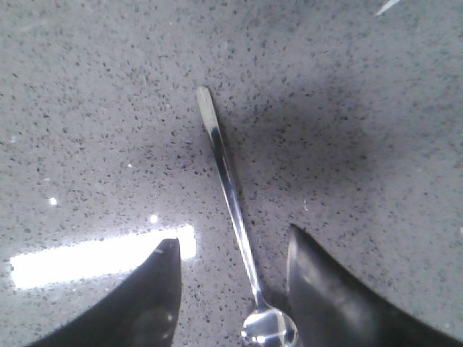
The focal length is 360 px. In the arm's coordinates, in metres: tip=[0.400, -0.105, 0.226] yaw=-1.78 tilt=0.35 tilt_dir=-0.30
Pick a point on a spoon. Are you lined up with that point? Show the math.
Spoon: pixel (234, 210)
Where the gripper would land: (231, 213)
Offset right in the picture ≈ 0.003 m
Offset up in the picture ≈ 0.002 m
Picture right, in the arm's axes = (cos(yaw), sin(yaw)) = (cos(-1.78), sin(-1.78)) = (-0.208, -0.978)
Picture up, in the arm's axes = (-sin(yaw), cos(yaw)) = (0.978, -0.208)
Move = offset right × picture right + offset up × picture up = 0.003 × (-0.208, -0.978) + 0.002 × (0.978, -0.208) = (0.001, -0.003) m
Goal = tip + move = (0.400, -0.105) + (0.001, -0.003) = (0.401, -0.108) m
Length of the move = √(0.001² + (-0.003)²) = 0.003 m
Lined up (within 0.02 m)? 0.003 < 0.02, so yes
